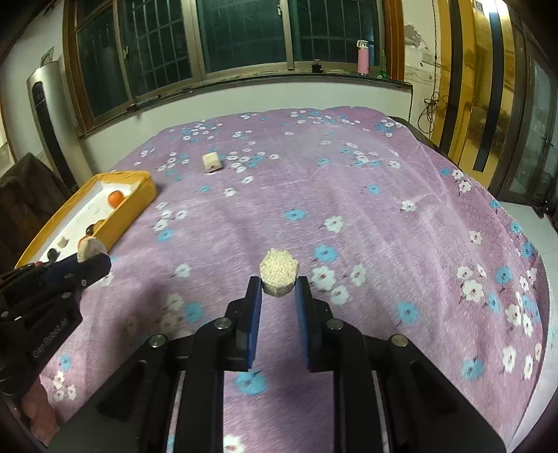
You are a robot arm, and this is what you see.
- sensor-to-surface at x=191, y=320 distance (centimetres): 16.7
- measured depth of the surface at x=276, y=409 (centimetres): 10.8
- camera depth of the surface at x=184, y=288 (centimetres): 19.1
- the surface at x=203, y=187 or the surface at x=199, y=297 in front: surface at x=199, y=297
- the surface at x=338, y=305-the surface at x=131, y=79 closer to camera: surface at x=338, y=305
- estimated 3D distance, the surface at x=191, y=320 to the surface at x=199, y=297 (centimetres): 2.4
